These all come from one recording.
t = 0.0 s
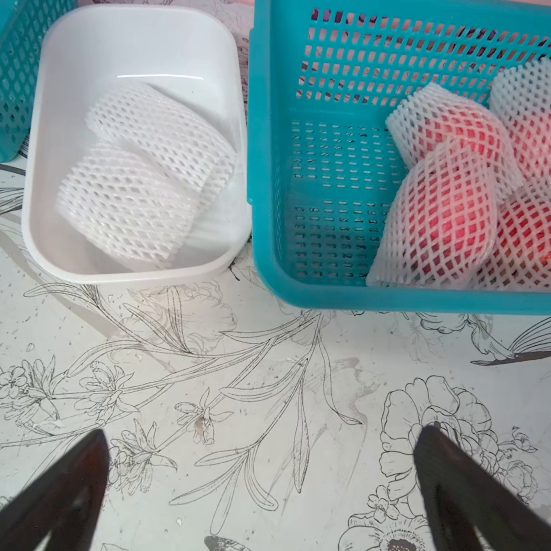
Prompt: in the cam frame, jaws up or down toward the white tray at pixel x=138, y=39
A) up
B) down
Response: A

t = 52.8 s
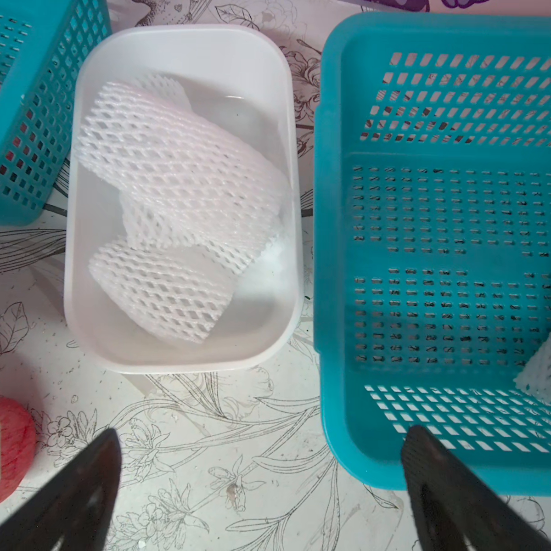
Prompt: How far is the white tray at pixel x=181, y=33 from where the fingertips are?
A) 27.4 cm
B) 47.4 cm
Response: A

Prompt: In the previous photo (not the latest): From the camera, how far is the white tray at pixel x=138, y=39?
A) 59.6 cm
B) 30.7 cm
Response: B

